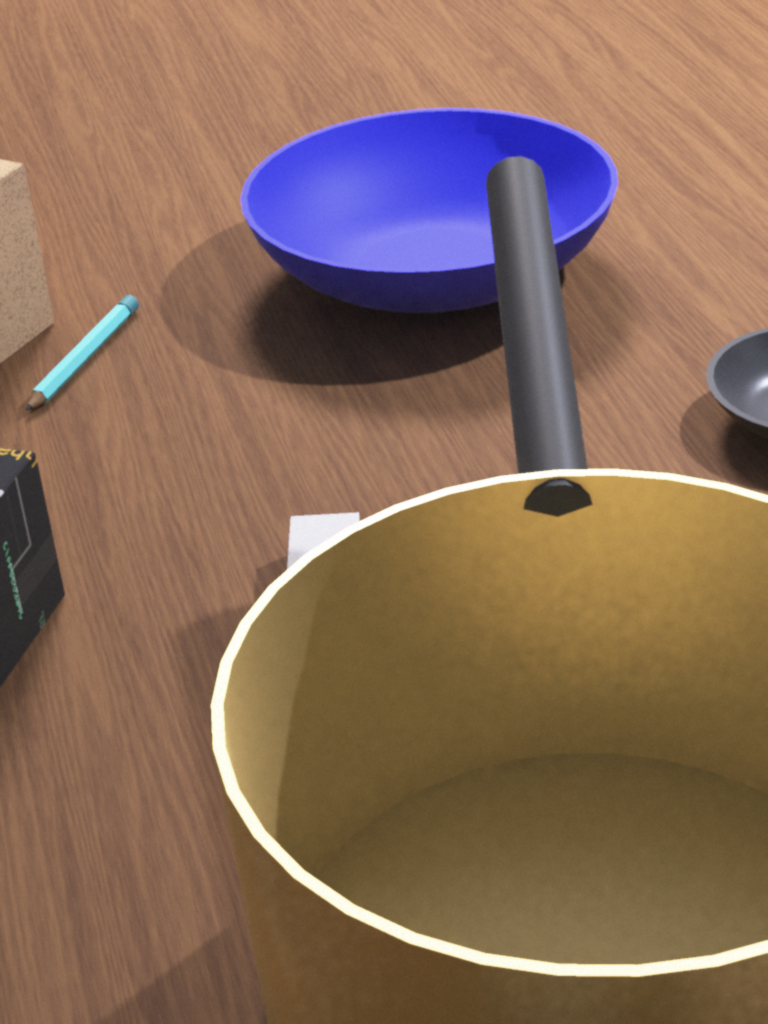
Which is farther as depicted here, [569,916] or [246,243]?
[246,243]

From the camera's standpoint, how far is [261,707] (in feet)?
1.756

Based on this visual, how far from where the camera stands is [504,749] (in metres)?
0.627

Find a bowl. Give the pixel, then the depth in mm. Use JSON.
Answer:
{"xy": [416, 204], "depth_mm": 975}

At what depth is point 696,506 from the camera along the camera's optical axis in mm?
566

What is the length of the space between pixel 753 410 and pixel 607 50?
1.414ft

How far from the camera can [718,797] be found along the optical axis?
0.610 m

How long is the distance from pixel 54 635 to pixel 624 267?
14.29 inches

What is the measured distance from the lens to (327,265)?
846mm

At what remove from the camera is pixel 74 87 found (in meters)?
1.165

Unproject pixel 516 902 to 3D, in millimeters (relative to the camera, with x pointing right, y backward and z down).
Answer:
(41, -578, 121)

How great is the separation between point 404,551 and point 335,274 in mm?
304

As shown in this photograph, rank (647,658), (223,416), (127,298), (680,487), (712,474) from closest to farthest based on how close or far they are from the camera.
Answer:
(680,487) < (647,658) < (712,474) < (223,416) < (127,298)

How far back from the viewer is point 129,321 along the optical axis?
91.1cm

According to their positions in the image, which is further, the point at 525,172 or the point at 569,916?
the point at 525,172

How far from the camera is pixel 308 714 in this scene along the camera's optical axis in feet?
1.854

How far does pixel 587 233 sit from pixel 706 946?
1.314 feet

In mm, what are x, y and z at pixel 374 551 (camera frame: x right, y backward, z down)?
(-3, -563, 12)
